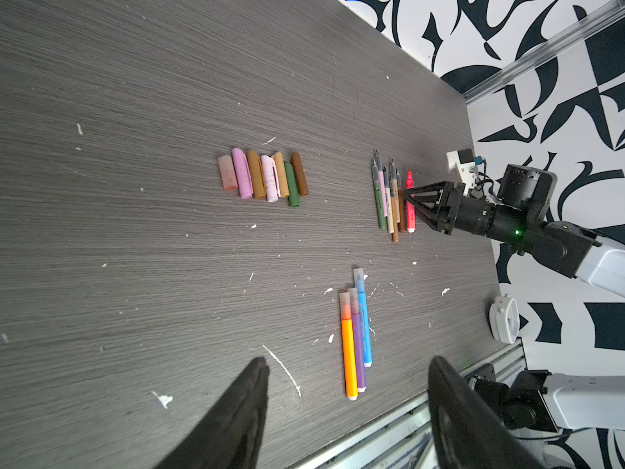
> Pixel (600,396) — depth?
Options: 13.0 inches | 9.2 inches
13.0 inches
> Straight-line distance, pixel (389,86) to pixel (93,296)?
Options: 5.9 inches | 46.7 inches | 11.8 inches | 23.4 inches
23.4 inches
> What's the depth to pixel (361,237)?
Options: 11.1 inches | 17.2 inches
17.2 inches
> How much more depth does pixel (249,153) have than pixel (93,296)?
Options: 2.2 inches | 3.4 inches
3.4 inches
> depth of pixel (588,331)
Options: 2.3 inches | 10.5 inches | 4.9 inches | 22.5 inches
22.5 inches
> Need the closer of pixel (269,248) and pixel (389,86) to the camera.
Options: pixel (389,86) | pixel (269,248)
pixel (269,248)
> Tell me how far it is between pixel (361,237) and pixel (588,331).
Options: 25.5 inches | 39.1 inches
25.5 inches
